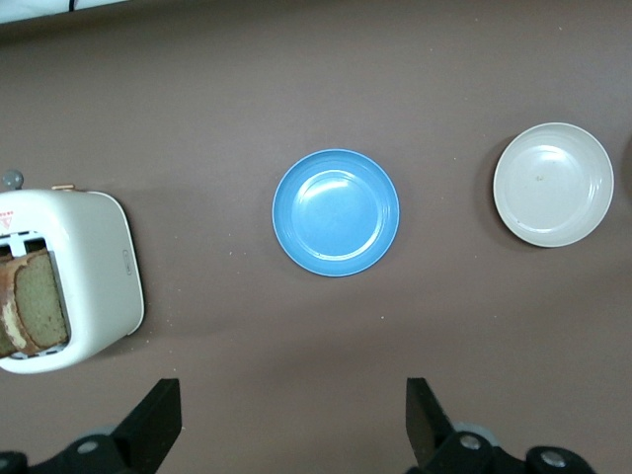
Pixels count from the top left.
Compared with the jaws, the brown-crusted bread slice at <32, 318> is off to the left.
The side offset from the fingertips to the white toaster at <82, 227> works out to twenty-nine centimetres left.
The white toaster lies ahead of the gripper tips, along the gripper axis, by thirty-two centimetres.
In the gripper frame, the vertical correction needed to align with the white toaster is five centimetres up.
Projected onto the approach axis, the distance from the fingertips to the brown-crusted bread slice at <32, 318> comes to twenty-four centimetres.
